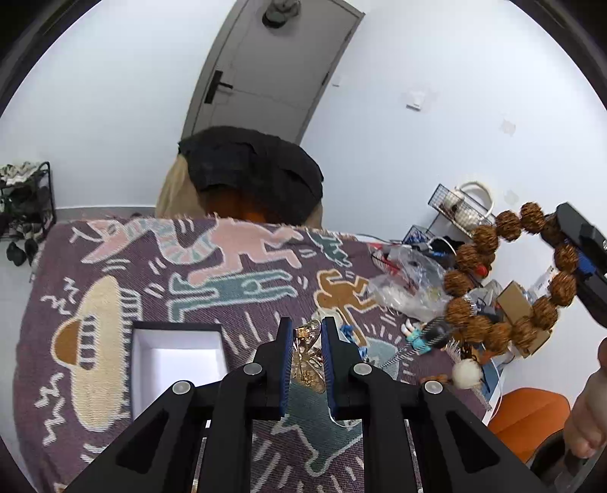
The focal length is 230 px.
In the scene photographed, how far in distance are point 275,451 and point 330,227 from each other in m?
1.317

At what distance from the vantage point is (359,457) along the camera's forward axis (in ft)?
0.707

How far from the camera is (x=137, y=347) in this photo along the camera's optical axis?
19.3cm

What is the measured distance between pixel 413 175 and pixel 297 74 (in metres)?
1.105

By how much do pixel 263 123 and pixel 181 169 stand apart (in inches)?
45.77

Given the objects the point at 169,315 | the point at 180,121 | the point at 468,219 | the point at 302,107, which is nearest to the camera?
the point at 169,315

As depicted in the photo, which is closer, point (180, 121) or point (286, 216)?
point (286, 216)

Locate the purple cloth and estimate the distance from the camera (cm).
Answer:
(114, 258), 29.0 cm

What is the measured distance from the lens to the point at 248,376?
0.239 feet

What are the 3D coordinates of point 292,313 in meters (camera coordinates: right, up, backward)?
(-0.022, -0.080, -0.374)

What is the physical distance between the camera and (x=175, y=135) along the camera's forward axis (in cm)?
117.9

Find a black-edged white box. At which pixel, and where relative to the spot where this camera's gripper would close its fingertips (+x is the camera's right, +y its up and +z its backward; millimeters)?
(176, 364), offset (-153, -85, -98)

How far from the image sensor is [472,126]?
66.5 centimetres

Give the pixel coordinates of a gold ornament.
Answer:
(306,360)

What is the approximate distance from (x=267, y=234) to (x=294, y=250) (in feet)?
0.228

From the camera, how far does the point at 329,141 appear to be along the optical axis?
1391 millimetres

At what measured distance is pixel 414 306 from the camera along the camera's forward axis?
428 mm

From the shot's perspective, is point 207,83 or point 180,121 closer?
point 207,83

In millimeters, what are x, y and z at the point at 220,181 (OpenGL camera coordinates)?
(-217, 211, -545)

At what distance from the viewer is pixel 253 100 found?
4.133ft
